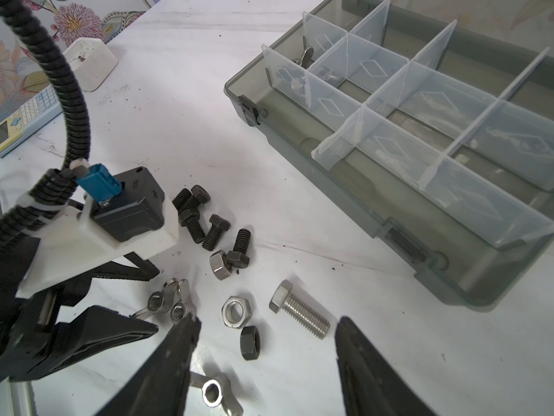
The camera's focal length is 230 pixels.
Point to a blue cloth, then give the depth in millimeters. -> I can't find the blue cloth in this picture.
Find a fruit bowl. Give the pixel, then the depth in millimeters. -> I can't find the fruit bowl in this picture.
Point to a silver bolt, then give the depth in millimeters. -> <300, 312>, 196 mm
